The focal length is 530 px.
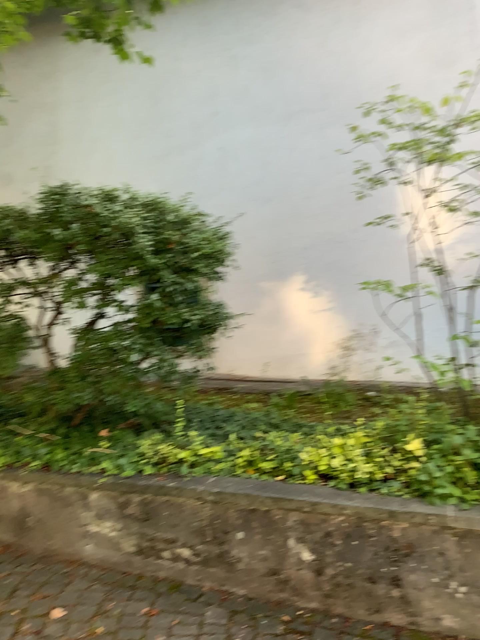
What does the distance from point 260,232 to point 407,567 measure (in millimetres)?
2275

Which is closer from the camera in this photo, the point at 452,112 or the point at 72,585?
the point at 72,585

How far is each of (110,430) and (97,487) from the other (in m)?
0.44

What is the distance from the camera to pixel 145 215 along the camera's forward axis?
2641 millimetres

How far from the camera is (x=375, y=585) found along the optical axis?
215cm

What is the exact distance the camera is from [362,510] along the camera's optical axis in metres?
2.18

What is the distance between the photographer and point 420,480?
7.19 ft

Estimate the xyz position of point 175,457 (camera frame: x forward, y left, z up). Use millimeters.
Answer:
(2680, 323, -729)

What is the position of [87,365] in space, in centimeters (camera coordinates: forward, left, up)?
(321, 92, -31)

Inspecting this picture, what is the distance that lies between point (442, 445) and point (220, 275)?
1370 millimetres

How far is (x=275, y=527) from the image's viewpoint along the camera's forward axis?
234 centimetres

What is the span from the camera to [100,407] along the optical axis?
333cm

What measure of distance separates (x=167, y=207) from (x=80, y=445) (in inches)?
54.4

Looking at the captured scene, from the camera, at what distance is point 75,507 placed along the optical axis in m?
2.81

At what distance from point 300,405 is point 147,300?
140cm

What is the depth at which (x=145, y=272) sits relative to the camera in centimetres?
271

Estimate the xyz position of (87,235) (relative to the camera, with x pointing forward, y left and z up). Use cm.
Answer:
(279, 80, 41)

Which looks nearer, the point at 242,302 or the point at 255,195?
the point at 242,302

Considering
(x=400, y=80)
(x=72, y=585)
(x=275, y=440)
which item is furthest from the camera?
(x=400, y=80)

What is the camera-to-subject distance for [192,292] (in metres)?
2.77

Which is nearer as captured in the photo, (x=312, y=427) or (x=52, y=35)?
(x=312, y=427)

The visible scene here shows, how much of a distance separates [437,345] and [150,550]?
117 inches

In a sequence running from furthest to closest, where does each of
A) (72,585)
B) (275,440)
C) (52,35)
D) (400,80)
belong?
(52,35)
(400,80)
(275,440)
(72,585)
